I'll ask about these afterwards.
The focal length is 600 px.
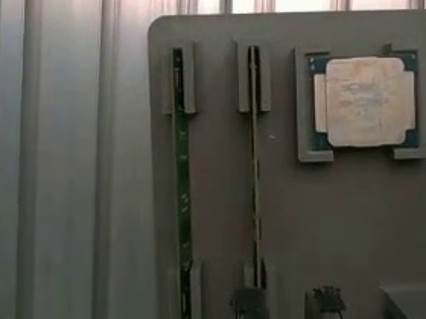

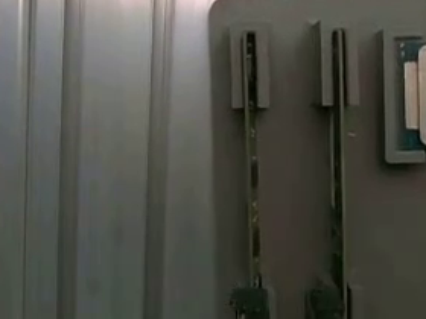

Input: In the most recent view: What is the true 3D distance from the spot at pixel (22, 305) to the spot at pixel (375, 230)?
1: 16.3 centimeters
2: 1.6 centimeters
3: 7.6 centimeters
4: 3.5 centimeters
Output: 1: 16.3 centimeters
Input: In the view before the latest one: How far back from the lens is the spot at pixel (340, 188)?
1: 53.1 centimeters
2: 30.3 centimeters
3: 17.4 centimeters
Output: 2: 30.3 centimeters
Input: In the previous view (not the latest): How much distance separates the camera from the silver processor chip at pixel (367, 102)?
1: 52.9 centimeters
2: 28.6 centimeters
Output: 2: 28.6 centimeters
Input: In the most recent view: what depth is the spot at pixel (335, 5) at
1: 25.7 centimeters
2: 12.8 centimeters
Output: 1: 25.7 centimeters
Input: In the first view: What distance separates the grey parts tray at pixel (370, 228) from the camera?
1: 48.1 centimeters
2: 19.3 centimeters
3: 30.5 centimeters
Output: 3: 30.5 centimeters
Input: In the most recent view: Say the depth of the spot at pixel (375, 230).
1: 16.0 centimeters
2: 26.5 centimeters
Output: 2: 26.5 centimeters
